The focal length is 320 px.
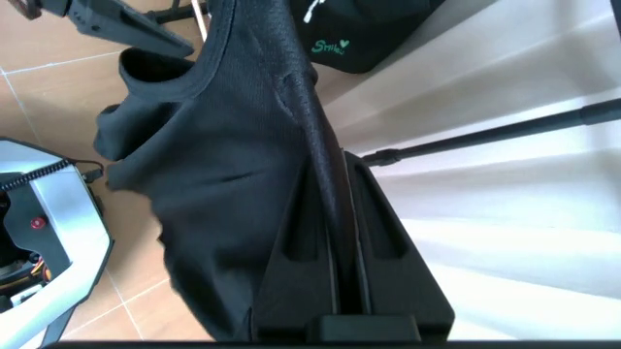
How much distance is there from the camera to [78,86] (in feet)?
3.36

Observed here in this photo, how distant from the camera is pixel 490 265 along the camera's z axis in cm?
77.8

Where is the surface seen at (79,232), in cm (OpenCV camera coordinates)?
(-60.8, 15.0, 81.5)

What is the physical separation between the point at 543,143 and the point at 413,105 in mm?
292

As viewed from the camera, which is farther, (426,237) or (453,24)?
(426,237)

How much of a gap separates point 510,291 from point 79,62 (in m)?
1.45

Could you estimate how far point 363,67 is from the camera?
847 millimetres

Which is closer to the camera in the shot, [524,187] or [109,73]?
[524,187]

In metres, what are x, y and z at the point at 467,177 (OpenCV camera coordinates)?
(0.382, 0.006, 0.757)

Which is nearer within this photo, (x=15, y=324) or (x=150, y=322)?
(x=15, y=324)

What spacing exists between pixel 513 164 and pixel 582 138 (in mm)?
133

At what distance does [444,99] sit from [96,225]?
943 millimetres

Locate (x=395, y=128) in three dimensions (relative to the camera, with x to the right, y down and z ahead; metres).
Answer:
(0.233, -0.127, 0.851)

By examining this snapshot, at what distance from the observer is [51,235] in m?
0.79

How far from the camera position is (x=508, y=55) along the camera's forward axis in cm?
56.3

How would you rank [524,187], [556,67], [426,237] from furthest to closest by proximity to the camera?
[426,237] → [524,187] → [556,67]

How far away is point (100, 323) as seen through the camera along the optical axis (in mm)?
1017

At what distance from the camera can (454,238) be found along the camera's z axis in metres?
0.84

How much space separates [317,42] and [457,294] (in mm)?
813

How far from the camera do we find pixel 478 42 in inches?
23.48

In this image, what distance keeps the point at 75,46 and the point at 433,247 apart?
1.32 m

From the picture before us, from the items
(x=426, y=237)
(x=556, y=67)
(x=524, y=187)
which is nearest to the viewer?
(x=556, y=67)

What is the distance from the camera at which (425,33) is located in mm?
672
